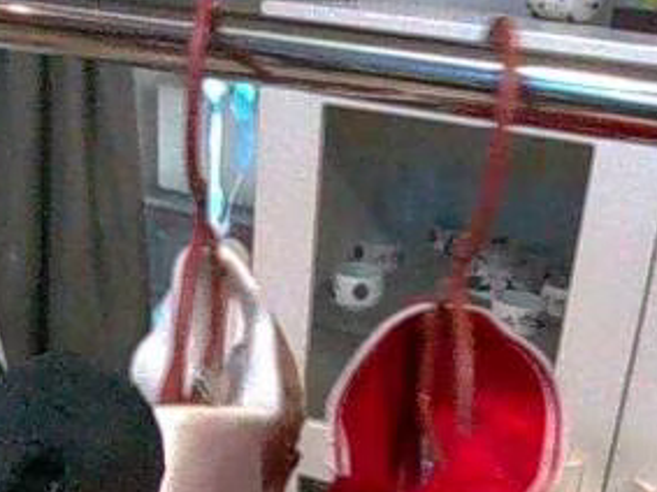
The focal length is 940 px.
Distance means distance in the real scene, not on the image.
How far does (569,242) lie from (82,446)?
2.545ft

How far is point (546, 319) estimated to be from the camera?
847 millimetres

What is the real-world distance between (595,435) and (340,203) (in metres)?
0.313

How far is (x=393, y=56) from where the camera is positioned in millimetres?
252

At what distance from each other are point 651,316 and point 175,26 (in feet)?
1.851

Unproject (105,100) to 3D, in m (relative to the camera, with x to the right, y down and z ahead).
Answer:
(-0.286, -0.185, 1.259)

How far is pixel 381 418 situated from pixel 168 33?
152 millimetres

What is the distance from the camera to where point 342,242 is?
0.904 metres

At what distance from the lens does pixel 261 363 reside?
33.3 centimetres

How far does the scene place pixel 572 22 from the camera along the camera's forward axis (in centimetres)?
102.7

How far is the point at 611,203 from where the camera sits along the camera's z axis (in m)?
0.736

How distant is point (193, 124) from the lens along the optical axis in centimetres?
30.1

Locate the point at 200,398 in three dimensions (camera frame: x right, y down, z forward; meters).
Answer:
(-0.044, 0.053, 0.325)

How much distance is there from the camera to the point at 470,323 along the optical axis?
33.8 centimetres

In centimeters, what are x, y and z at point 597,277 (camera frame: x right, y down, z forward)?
(21.9, 2.5, 75.4)

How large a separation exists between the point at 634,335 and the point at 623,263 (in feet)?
0.202

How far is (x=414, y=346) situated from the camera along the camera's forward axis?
346 mm
